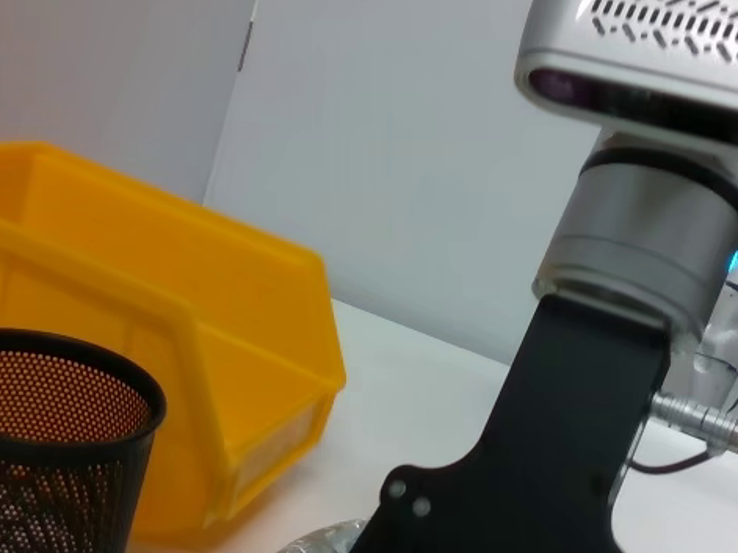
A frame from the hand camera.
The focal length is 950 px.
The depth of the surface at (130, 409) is 34.2 centimetres.
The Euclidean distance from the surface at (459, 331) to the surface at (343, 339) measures 13.5 centimetres.
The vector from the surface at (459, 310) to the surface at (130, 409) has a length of 53.2 centimetres.
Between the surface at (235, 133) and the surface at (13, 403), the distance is 54.9 centimetres.
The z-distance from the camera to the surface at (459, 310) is 84.7 centimetres.
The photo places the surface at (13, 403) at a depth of 34.6 centimetres.
